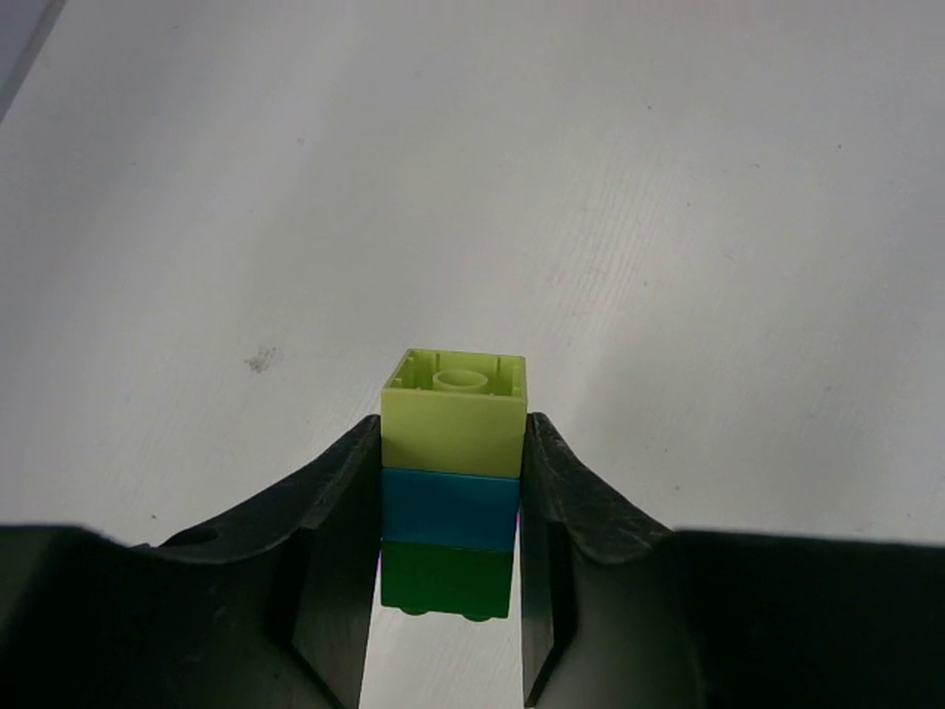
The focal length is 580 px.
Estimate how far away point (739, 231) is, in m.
0.31
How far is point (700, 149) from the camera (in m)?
0.32
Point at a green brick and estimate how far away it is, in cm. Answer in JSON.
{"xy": [424, 576], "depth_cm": 13.5}
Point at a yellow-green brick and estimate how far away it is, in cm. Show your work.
Position in the image: (454, 406)
Opposite edges: (382, 406), (524, 417)
Size in the image = √((524 − 382)² + (417 − 406)²) = 142 px
Actual size ≈ 3.1 cm
Depth = focal length × actual size / size in the image = 580 × 3.1 / 142 = 12.7 cm
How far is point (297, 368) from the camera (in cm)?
33.8
